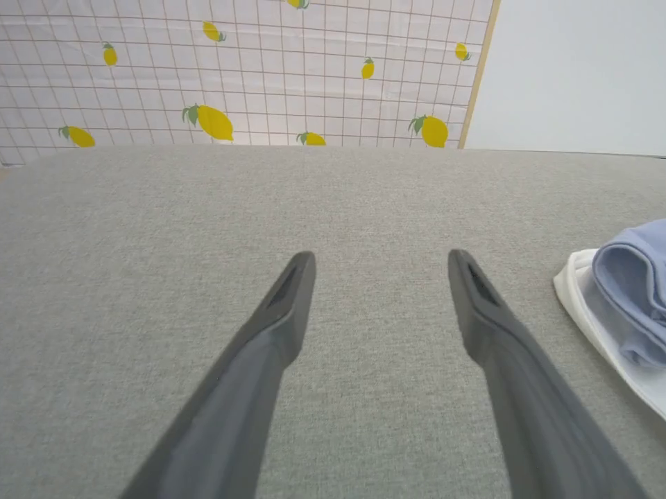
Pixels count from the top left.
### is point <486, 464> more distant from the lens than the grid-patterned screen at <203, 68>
no

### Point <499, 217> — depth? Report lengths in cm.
Roughly 29.7 centimeters.

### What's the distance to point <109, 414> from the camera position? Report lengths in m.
It's 0.178 meters away.

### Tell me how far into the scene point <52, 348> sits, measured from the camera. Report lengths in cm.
Estimated at 20.5 centimeters.

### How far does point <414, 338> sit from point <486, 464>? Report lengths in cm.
Looks like 7.2 centimeters.

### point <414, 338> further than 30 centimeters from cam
no

